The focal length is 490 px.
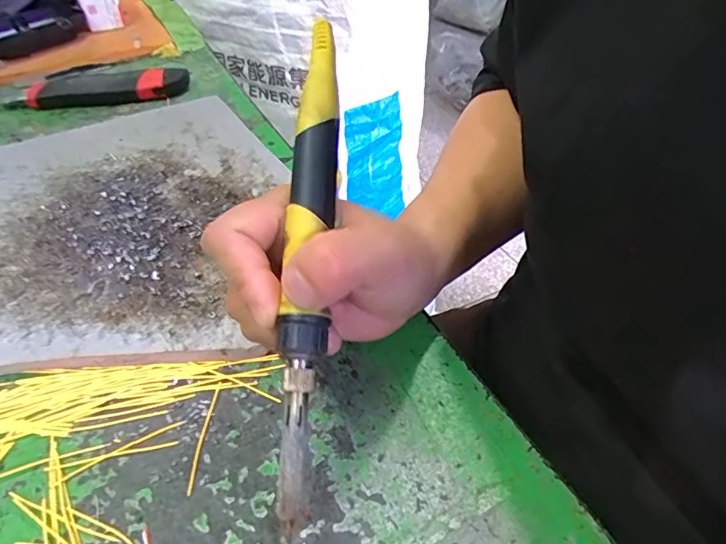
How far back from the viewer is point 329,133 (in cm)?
19.7

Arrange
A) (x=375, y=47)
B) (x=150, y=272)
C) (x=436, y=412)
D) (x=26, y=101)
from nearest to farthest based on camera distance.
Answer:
(x=436, y=412), (x=150, y=272), (x=26, y=101), (x=375, y=47)

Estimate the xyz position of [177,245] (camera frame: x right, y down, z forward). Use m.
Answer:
(-0.111, -0.016, 0.292)

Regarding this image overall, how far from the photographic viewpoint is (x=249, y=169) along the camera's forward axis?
1.156 feet

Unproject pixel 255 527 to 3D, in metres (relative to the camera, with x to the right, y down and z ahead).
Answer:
(-0.042, 0.099, 0.189)

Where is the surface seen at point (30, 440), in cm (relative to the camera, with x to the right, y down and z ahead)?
(-14.6, 7.4, 21.4)

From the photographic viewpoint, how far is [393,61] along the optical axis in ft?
2.203

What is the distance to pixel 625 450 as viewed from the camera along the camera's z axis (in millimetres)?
216

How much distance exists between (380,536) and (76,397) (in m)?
0.153

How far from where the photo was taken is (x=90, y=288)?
0.268 metres

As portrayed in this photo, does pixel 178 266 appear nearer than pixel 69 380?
No

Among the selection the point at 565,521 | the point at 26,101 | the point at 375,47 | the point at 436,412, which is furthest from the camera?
the point at 375,47

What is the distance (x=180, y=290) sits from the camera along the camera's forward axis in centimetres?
26.2

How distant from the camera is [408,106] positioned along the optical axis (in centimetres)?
74.0

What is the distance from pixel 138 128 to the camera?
1.307 ft

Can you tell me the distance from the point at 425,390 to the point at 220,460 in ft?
0.317

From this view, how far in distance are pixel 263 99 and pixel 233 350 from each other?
492 mm

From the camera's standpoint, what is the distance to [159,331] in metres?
0.245

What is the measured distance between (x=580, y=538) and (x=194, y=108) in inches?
16.14

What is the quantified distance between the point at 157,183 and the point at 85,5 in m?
0.413

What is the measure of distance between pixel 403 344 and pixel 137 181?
22.3 cm

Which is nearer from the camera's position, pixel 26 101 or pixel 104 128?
pixel 104 128

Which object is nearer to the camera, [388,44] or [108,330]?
[108,330]
